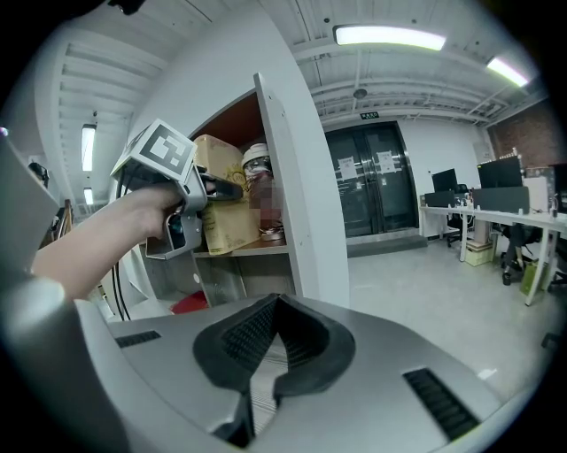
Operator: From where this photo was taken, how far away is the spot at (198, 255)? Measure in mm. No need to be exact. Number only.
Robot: 275
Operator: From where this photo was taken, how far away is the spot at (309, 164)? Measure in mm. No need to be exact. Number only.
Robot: 298
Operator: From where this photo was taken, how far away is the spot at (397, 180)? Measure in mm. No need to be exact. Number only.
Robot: 2118
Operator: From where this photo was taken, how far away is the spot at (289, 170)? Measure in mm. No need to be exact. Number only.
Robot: 214
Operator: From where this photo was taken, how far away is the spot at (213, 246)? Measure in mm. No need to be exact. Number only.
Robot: 219
